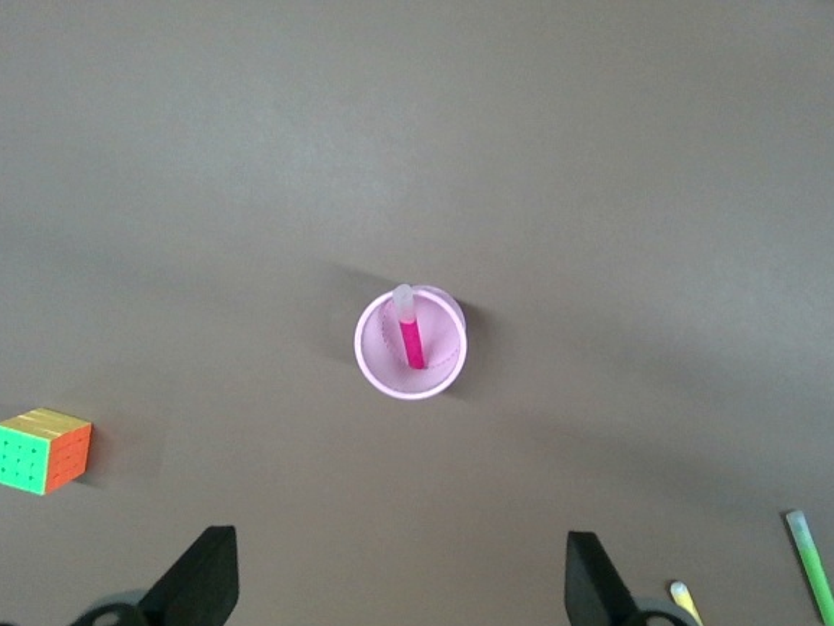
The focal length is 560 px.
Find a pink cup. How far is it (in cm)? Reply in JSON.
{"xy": [411, 346], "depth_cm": 49.0}
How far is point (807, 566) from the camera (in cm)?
54.3
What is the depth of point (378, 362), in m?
0.488
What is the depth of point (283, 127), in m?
0.519
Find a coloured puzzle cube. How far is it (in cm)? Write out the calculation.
Position in the image: (39, 452)
Endpoints: (29, 492), (48, 408)
Size in the image = √((48 − 29)² + (492 − 408)²) = 86 px
True size ≈ 8.7 cm
Depth = focal length × true size / size in the image = 560 × 8.7 / 86 = 56.7 cm
